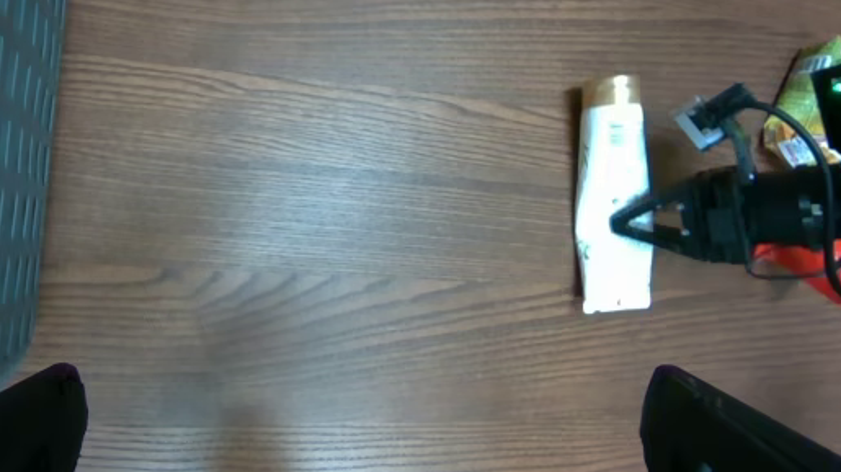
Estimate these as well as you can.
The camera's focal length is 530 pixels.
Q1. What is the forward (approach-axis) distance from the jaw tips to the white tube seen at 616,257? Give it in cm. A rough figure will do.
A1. roughly 33 cm

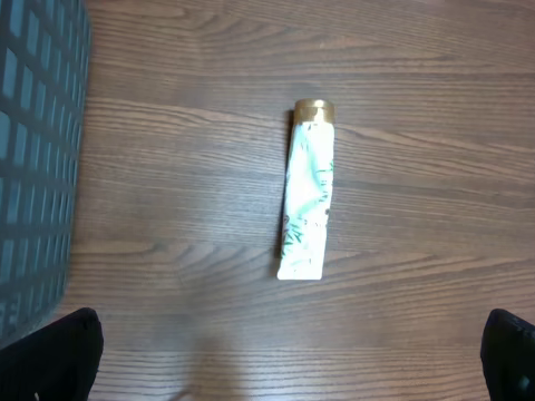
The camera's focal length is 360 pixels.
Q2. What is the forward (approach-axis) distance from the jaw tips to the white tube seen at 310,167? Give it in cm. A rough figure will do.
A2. roughly 32 cm

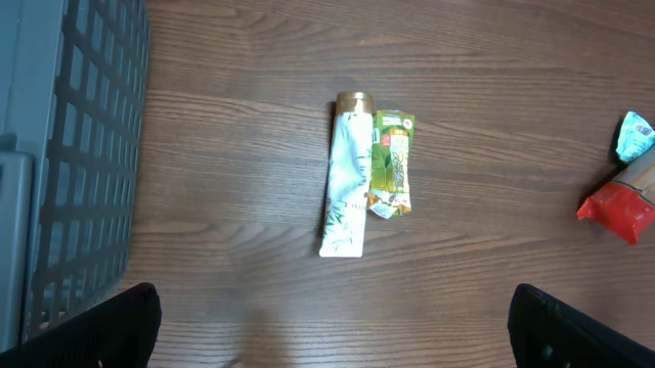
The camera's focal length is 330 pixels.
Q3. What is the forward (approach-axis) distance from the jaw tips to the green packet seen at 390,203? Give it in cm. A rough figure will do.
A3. roughly 30 cm

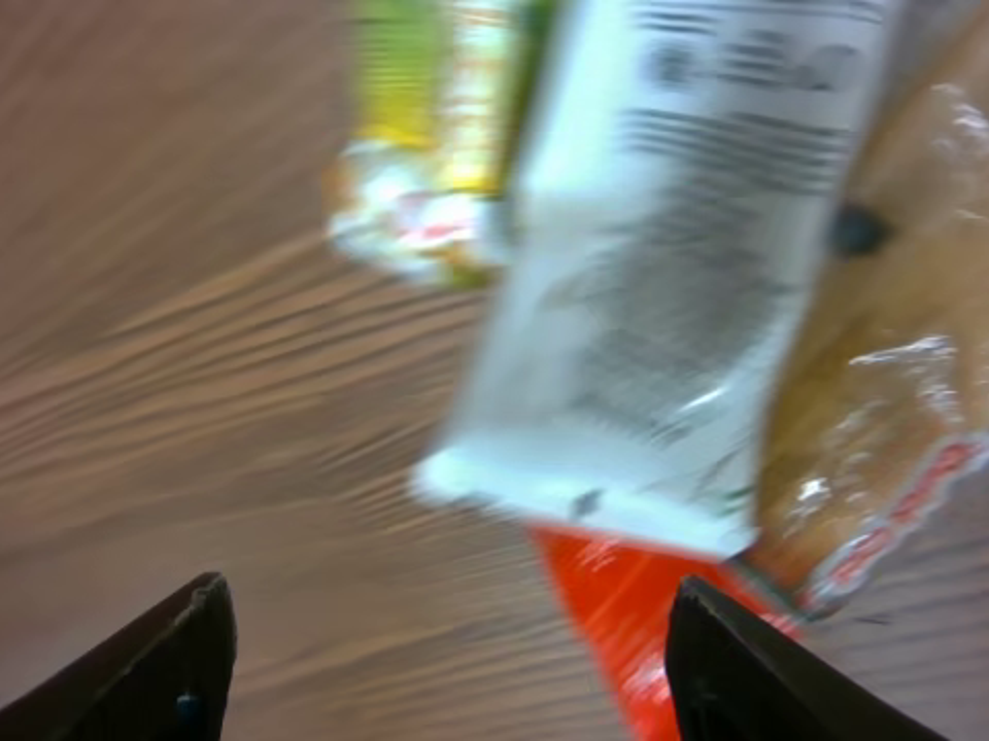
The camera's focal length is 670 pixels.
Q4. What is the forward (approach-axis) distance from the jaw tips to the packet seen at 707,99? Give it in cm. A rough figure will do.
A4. roughly 4 cm

